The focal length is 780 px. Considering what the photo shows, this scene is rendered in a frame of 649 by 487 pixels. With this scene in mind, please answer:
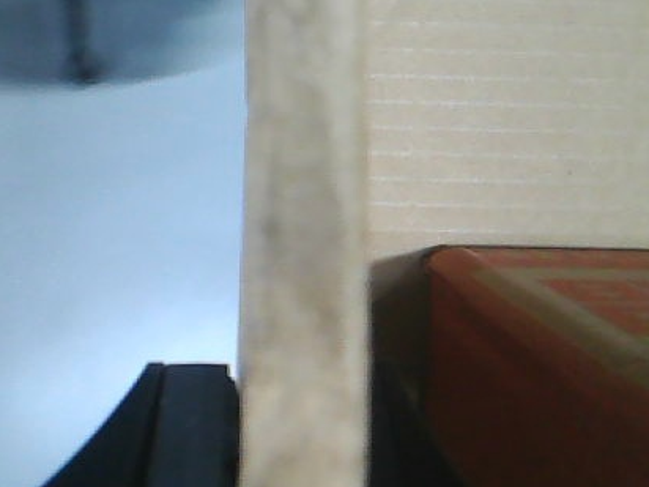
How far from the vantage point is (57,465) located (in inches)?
40.56

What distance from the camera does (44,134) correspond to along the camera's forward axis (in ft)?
3.825

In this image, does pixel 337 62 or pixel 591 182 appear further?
pixel 591 182

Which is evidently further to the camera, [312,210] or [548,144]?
[548,144]

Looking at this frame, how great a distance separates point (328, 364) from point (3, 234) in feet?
3.820

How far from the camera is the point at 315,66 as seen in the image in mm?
79

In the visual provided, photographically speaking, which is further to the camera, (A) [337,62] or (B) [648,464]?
(B) [648,464]

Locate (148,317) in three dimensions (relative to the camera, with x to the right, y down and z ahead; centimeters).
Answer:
(-23.7, 10.1, 104.6)

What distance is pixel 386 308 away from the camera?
0.254 metres

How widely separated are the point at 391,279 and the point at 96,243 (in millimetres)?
940

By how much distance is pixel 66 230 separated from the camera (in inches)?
45.05

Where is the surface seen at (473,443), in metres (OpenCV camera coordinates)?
(0.046, 0.062, 0.253)

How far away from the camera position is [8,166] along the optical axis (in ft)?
3.800

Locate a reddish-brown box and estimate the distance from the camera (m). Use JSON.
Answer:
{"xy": [588, 399], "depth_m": 0.156}

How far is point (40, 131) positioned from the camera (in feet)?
3.821

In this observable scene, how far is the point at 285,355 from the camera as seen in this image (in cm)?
8.0

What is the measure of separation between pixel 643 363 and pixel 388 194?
4.11 inches

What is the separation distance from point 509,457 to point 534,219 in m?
0.074
